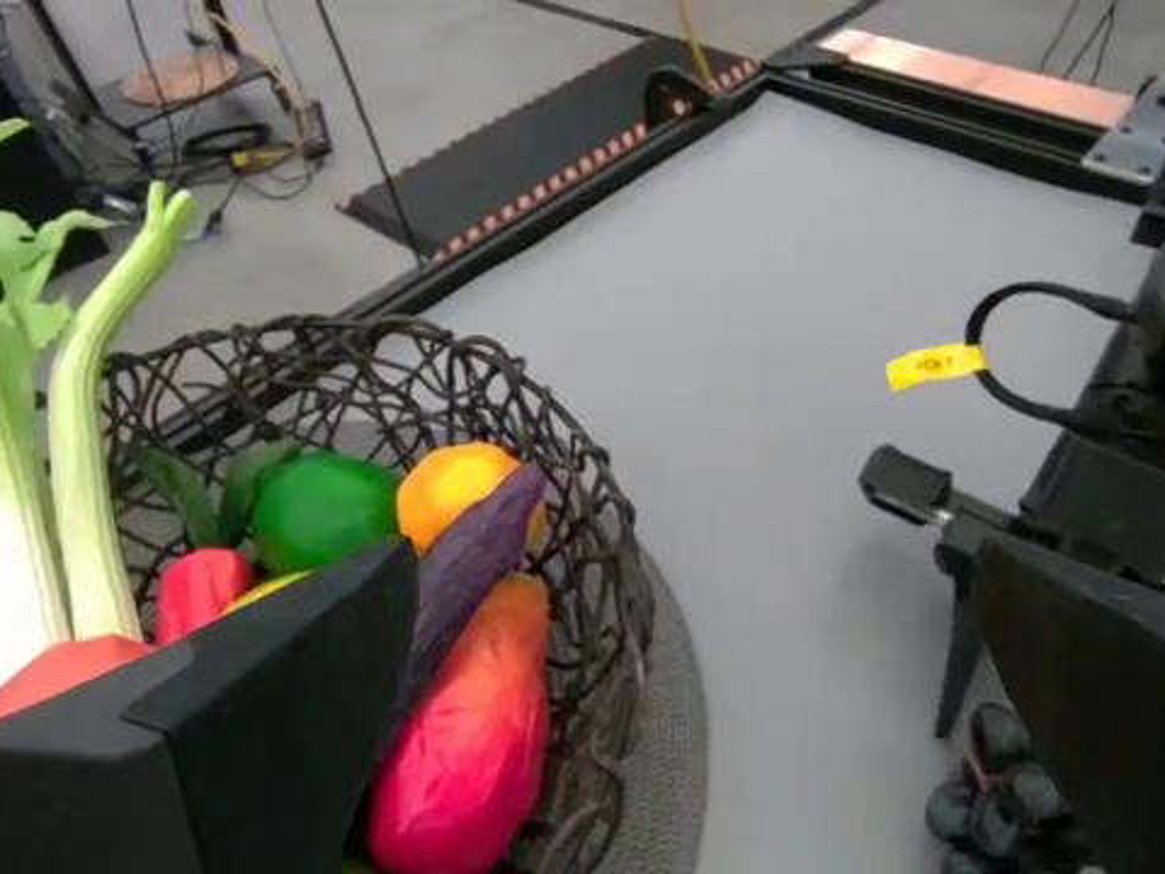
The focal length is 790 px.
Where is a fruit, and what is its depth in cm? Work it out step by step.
Position in the image: (326, 508)
Edge pixels: (253, 535), (393, 475)
Size in the image = √((393 - 253)² + (535 - 475)²) = 152 px
True size ≈ 6.4 cm
Distance = focal length × true size / size in the image = 790 × 6.4 / 152 = 33.3 cm
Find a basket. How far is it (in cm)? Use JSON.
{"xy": [379, 389], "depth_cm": 36.6}
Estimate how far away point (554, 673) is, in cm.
34.4
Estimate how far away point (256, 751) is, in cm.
7.0
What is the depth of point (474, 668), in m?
0.280
